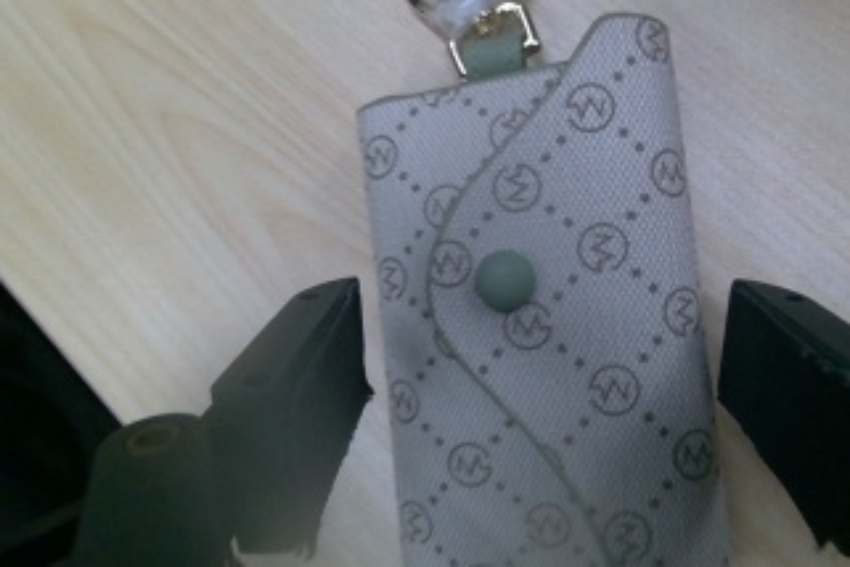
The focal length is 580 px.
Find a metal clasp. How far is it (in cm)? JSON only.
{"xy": [485, 19], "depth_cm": 11.9}
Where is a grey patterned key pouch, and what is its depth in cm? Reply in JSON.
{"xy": [560, 491], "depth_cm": 10.2}
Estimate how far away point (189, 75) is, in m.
0.148
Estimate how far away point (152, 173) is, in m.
0.151
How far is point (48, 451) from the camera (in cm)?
20.9
